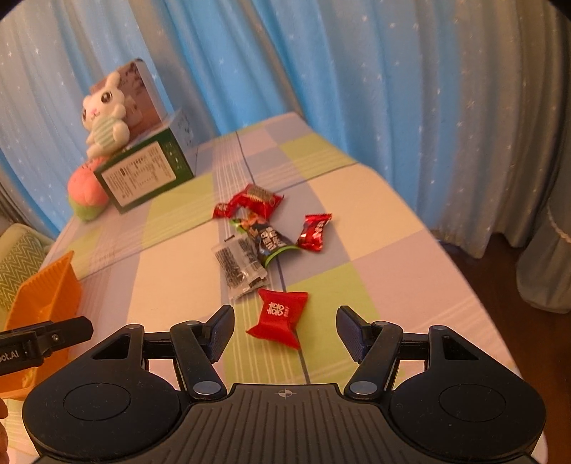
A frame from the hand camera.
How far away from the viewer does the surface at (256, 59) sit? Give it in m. around 0.623 m
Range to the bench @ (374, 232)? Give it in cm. around 29.7 cm
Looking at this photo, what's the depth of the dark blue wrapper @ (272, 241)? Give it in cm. around 31.2 cm
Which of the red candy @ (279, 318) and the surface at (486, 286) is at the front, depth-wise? the red candy @ (279, 318)
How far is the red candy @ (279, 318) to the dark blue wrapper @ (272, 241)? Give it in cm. around 11.0 cm
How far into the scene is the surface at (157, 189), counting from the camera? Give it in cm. around 52.9 cm
